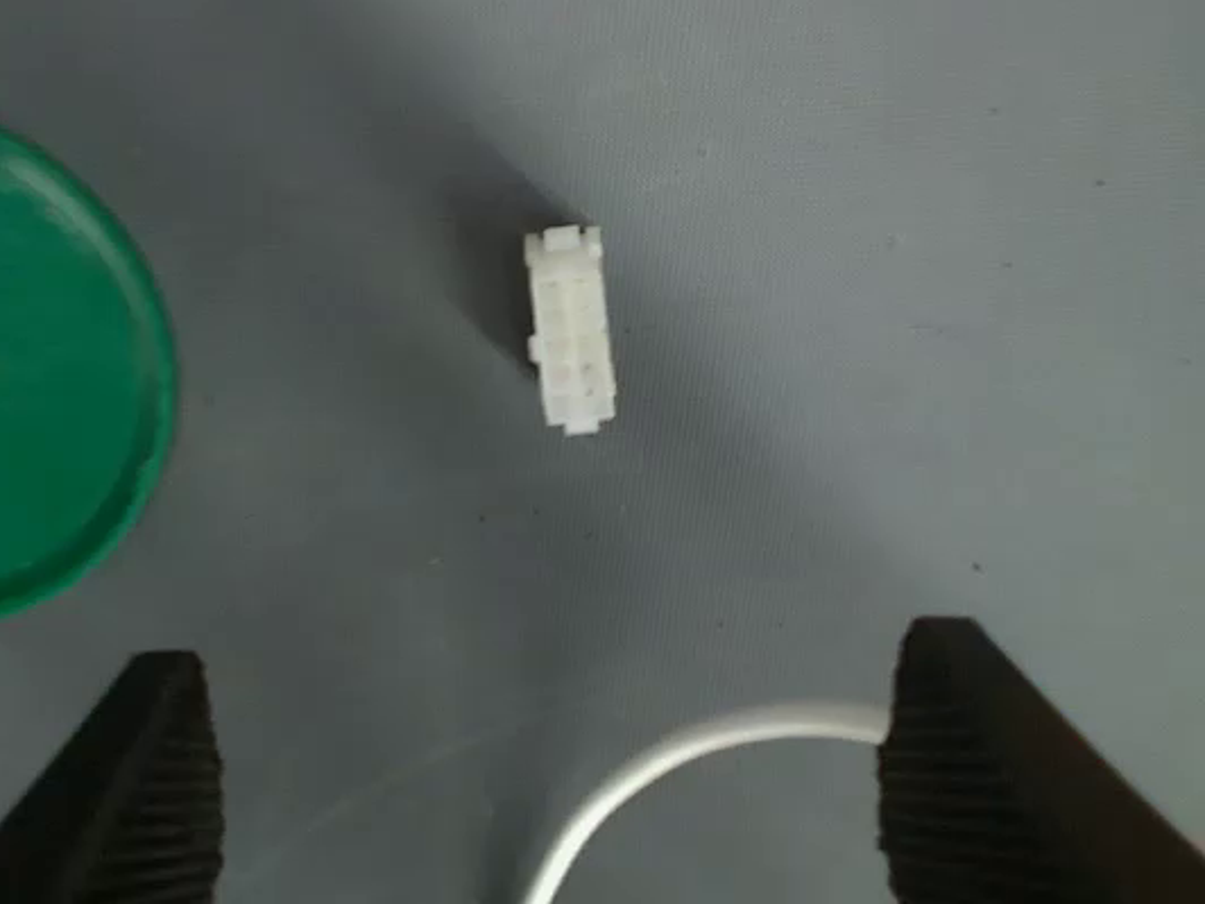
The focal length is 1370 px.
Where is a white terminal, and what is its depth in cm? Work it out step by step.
Position in the image: (567, 343)
Edge pixels: (558, 226), (579, 434)
Size in pixels = √((579 - 558)² + (434 - 226)²) = 209 px
Physical size ≈ 3.0 cm
Depth = focal length · physical size / size in pixels = 1370 · 3.0 / 209 = 19.7 cm
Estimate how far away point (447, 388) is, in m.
0.22
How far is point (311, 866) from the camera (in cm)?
23.9
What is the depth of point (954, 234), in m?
0.21
